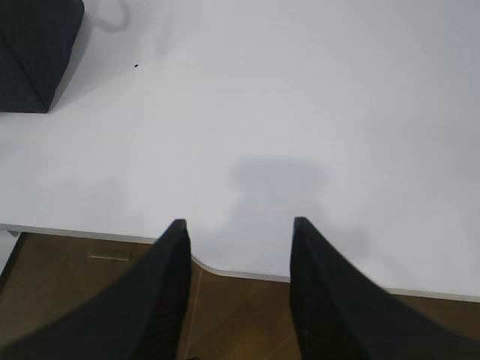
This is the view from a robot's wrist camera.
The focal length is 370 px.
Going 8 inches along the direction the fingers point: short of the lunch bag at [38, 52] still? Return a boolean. True
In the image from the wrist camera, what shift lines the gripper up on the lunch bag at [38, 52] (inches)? Left 8.8 inches, then up 0.6 inches
